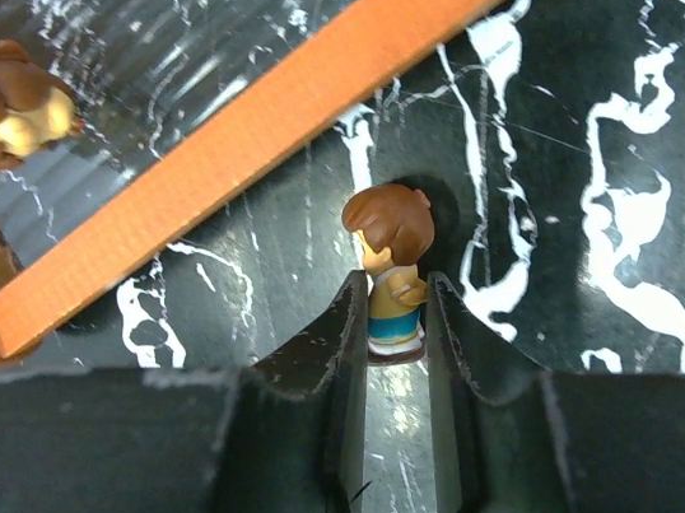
(1) Should the end effector go left or right so it's aligned with the small brown-headed toy at pixel (x=33, y=101)? Answer in a sentence.
Solution: Relative to the gripper, the small brown-headed toy at pixel (x=33, y=101) is on the left.
(2) For alignment with the brown-haired figurine at pixel (x=390, y=215), what lateral step should the arm take? Answer in a sentence.
Solution: Relative to the jaws, the side-to-side position of the brown-haired figurine at pixel (x=390, y=215) is 2mm to the left.
